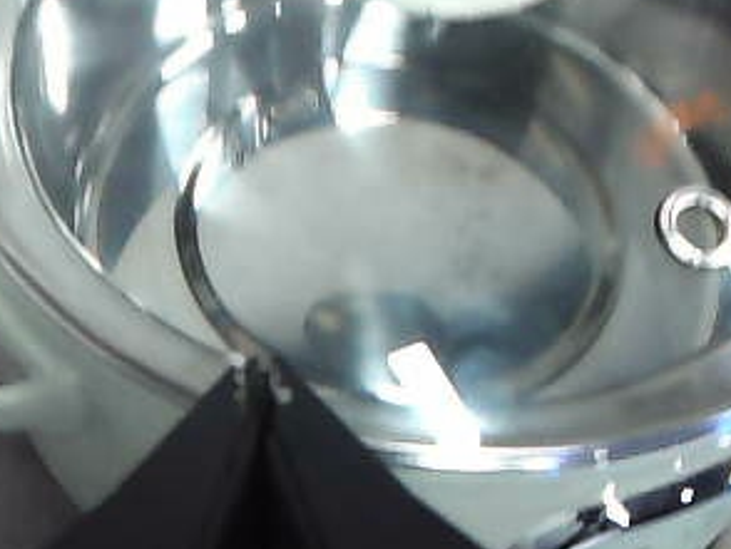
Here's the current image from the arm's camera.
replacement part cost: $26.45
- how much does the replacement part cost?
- it costs $26.45
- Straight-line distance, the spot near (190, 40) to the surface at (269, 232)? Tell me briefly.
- approx 63 mm
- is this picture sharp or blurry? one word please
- blurry
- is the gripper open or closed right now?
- it looks closed, with the dark fingertips meeting at the tip.
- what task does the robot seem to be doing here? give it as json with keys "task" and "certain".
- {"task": "reaching toward or handling a shiny round metal object", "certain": false}
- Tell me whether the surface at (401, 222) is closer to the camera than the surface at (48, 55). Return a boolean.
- False
